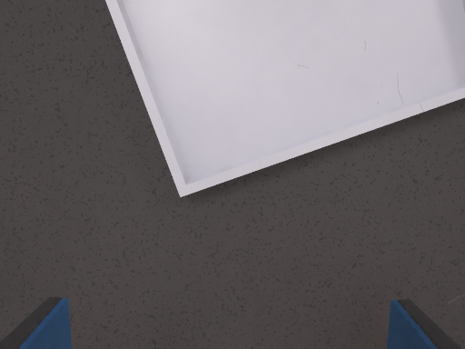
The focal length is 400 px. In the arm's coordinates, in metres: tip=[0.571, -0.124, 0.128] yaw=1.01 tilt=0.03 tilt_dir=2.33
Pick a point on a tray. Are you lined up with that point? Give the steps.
Tray: pixel (283, 74)
Where the gripper would land: (228, 235)
Error right in the image ≈ 0.025 m
Error up in the image ≈ 0.080 m
Image right, in the arm's axes = (cos(yaw), sin(yaw)) = (cos(1.01), sin(1.01)) = (0.532, 0.847)
Image up, in the arm's axes = (-sin(yaw), cos(yaw)) = (-0.847, 0.532)
Move = error right × image right + error up × image up = 0.025 × (0.532, 0.847) + 0.080 × (-0.847, 0.532) = (-0.054, 0.064) m
New position = tip + move = (0.571, -0.124) + (-0.054, 0.064) = (0.517, -0.060) m
Length of the move = √((-0.054)² + 0.064²) = 0.084 m
Lined up (within 0.02 m)? 0.084 ≥ 0.02, so no
